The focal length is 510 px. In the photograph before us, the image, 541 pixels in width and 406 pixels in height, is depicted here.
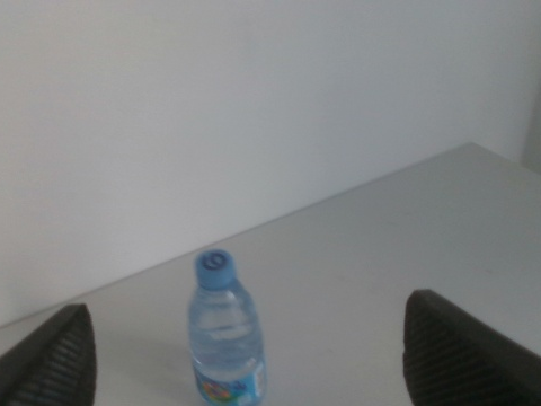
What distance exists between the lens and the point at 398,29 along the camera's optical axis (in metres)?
0.652

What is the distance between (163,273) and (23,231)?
0.176 meters

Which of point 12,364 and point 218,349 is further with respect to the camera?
point 218,349

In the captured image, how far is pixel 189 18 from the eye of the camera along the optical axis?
1.632ft

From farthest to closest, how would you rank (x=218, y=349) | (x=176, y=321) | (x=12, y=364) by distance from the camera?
(x=176, y=321) → (x=218, y=349) → (x=12, y=364)

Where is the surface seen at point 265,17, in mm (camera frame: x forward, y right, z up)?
(541, -6, 196)

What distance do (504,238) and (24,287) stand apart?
0.577 m

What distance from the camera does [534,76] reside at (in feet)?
2.861

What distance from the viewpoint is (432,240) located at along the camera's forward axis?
66.1 centimetres

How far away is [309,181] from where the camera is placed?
0.703 meters

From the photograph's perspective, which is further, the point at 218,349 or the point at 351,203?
the point at 351,203

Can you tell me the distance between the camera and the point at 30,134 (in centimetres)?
46.8

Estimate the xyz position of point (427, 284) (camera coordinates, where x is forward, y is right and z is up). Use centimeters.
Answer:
(59.5, 17.9, -9.4)

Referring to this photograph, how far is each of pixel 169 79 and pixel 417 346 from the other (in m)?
0.454

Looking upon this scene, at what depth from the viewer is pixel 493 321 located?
547 mm

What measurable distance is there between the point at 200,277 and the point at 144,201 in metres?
0.218

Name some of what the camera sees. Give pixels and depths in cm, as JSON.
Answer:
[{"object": "bottle", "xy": [228, 337], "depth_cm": 39.9}]

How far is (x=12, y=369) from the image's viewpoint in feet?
0.275
